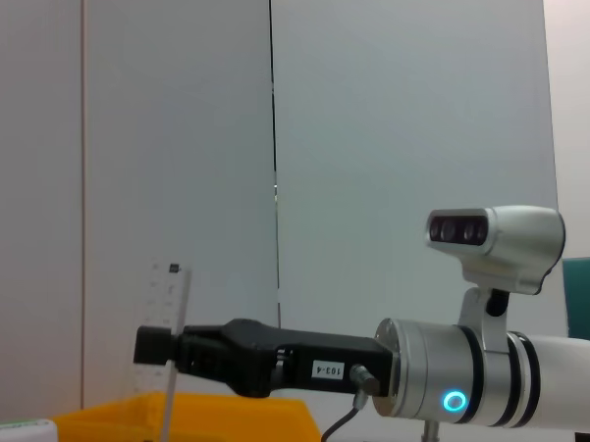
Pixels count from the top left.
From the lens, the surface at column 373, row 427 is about 85 cm away.
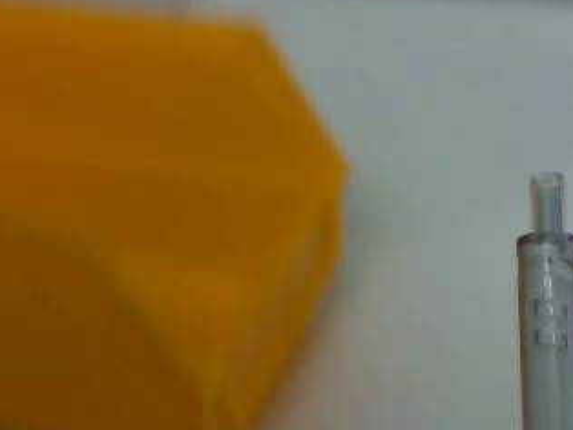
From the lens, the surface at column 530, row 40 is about 69 cm away.
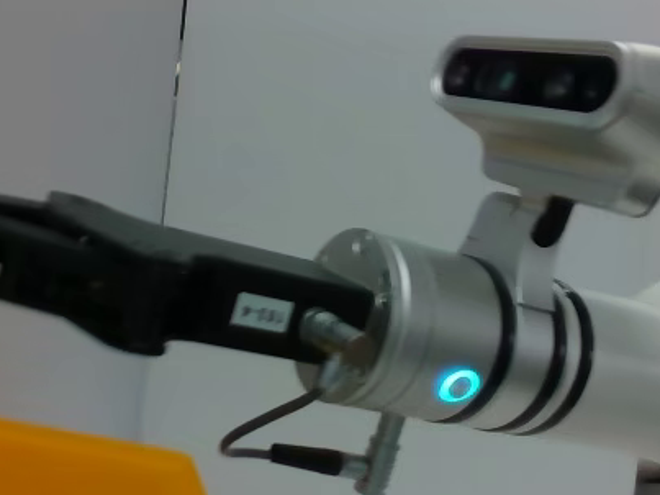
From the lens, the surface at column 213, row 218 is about 84 cm away.
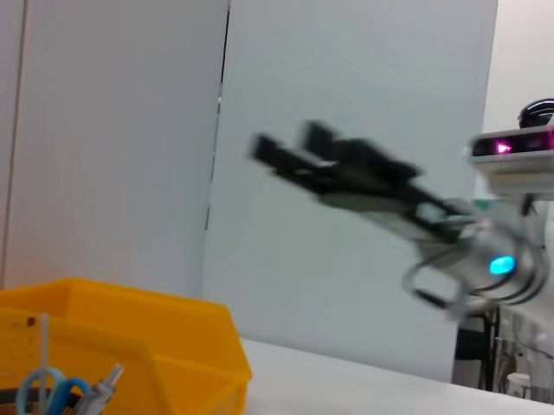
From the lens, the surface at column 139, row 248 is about 69 cm away.
